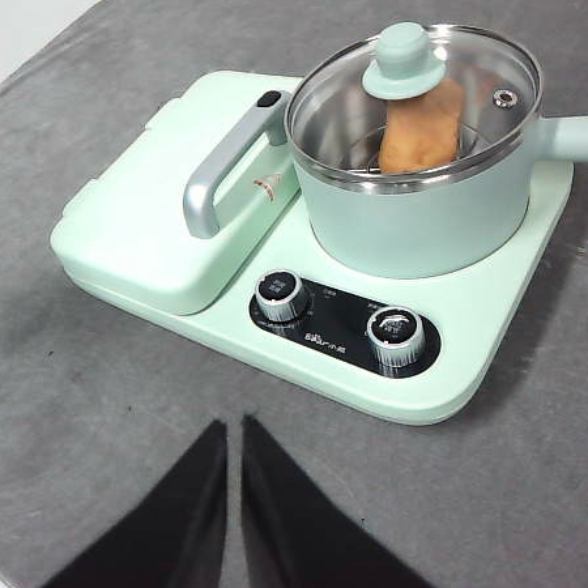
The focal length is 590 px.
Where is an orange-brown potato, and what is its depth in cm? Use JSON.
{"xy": [422, 123], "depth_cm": 37.0}
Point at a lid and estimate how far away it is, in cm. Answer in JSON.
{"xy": [335, 119], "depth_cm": 41.4}
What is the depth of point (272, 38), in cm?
76.6
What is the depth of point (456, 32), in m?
0.39
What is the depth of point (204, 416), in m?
0.44
